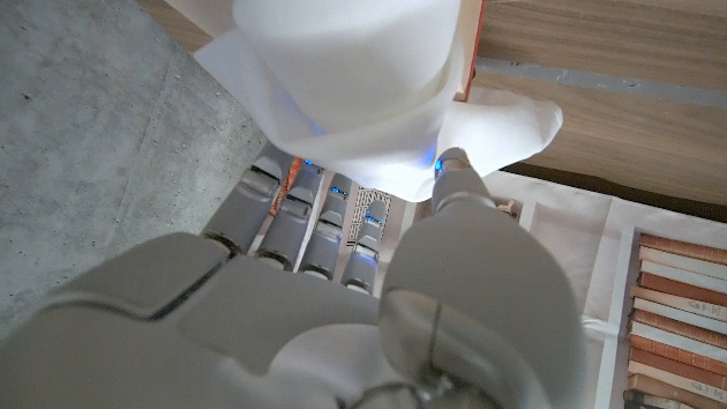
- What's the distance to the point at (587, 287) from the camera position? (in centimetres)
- about 40.4 cm
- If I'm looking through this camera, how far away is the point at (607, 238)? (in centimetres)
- about 40.9 cm
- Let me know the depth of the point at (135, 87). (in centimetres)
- about 35.3 cm
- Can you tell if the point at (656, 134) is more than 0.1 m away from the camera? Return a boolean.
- true
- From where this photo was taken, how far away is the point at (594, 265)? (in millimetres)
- about 407 mm
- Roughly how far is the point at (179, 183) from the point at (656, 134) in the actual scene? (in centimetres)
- about 69.1 cm
